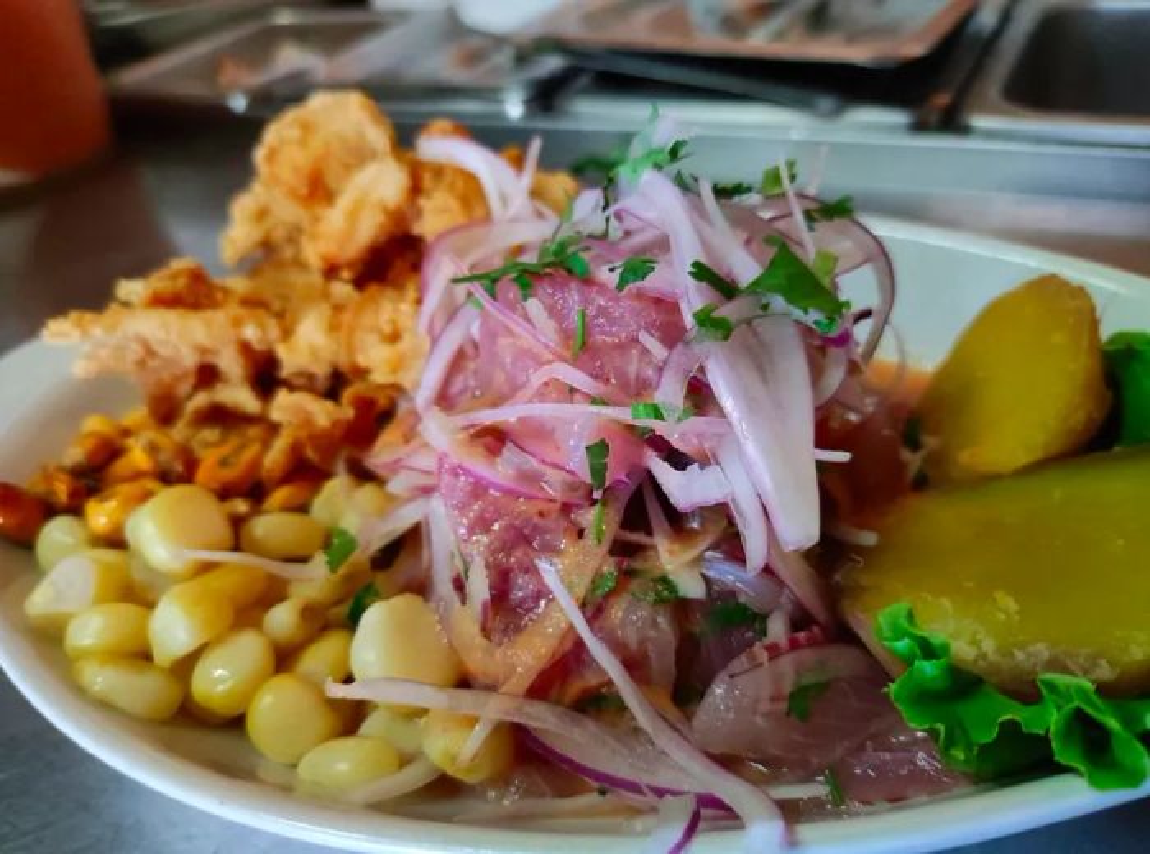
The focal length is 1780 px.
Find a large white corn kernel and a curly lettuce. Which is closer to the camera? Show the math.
Large white corn kernel: pixel (130, 685), depth ~ 32.0 cm
Curly lettuce: pixel (1014, 721), depth ~ 28.6 cm
Depths: 28.6 < 32.0
Closer to the camera: curly lettuce
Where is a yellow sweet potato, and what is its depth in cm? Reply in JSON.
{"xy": [1017, 385], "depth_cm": 35.1}
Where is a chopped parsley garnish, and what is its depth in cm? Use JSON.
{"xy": [797, 284], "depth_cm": 31.2}
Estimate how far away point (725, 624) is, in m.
0.323
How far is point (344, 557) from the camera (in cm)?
35.1
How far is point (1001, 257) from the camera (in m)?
0.421
